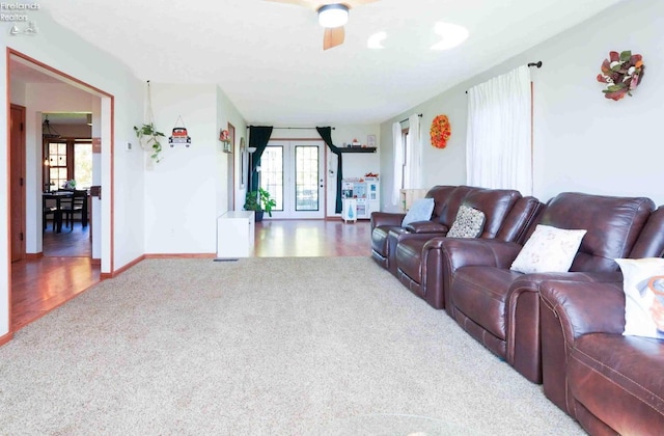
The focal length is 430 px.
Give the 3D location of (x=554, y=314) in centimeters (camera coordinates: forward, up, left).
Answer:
(191, -43, -99)

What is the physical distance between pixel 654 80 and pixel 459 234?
1.85 meters

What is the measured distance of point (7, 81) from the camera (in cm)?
286

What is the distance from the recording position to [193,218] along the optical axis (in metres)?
5.78

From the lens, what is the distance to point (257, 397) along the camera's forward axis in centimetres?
208

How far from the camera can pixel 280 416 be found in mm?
1904

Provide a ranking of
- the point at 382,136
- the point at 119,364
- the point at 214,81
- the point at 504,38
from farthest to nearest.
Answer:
the point at 382,136 → the point at 214,81 → the point at 504,38 → the point at 119,364

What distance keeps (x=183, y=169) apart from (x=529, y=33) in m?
4.28

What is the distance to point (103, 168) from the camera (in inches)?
182

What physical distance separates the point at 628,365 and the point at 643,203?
1.39 m

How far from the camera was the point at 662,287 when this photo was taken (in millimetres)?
1790

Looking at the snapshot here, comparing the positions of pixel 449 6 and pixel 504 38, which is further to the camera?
pixel 504 38

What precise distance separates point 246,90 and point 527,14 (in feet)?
13.1

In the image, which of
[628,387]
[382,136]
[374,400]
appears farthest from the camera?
[382,136]

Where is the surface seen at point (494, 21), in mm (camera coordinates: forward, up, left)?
(3443, 1574, -1300)

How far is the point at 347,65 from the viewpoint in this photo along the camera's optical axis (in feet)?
15.8

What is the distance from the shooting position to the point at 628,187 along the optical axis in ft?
10.0

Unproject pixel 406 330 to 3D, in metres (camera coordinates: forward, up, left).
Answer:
(3.05, -0.80, -0.53)

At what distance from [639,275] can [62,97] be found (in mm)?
6554

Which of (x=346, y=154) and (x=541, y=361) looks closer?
(x=541, y=361)

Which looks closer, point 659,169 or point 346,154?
point 659,169

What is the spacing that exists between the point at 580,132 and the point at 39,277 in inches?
214

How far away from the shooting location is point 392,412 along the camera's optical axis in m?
1.94
